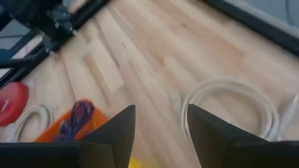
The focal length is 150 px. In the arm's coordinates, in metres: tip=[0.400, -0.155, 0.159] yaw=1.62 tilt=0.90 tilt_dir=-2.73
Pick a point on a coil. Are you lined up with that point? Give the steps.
Coil: pixel (233, 105)
Spot straight below the gripper: (196, 138)
Gap right in the image ≈ 0.064 m
Gap up in the image ≈ 0.047 m
Image right, in the arm's axes = (cos(yaw), sin(yaw)) = (cos(1.62), sin(1.62)) = (-0.049, 0.999)
Image up, in the arm's axes = (-sin(yaw), cos(yaw)) = (-0.999, -0.049)
Move = gap right × image right + gap up × image up = 0.064 × (-0.049, 0.999) + 0.047 × (-0.999, -0.049) = (-0.050, 0.062) m
New position = tip + move = (0.400, -0.155) + (-0.050, 0.062) = (0.350, -0.093) m
Length of the move = √((-0.050)² + 0.062²) = 0.080 m
Lined up (within 0.02 m)? 0.080 ≥ 0.02, so no
